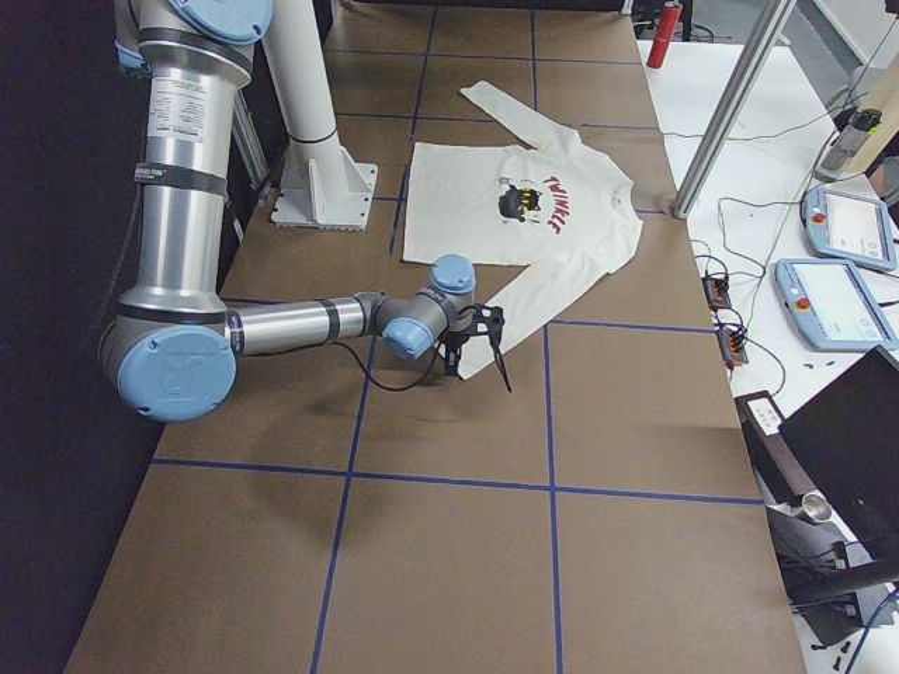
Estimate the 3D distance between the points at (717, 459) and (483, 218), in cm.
81.9
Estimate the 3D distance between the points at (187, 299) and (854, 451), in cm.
103.3
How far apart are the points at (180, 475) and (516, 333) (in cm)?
76.3
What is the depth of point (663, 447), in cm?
105.5
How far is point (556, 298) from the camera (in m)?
1.271
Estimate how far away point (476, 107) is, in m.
1.749
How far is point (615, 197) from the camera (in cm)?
147.9
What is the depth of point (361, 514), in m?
0.976
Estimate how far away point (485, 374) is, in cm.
114.9
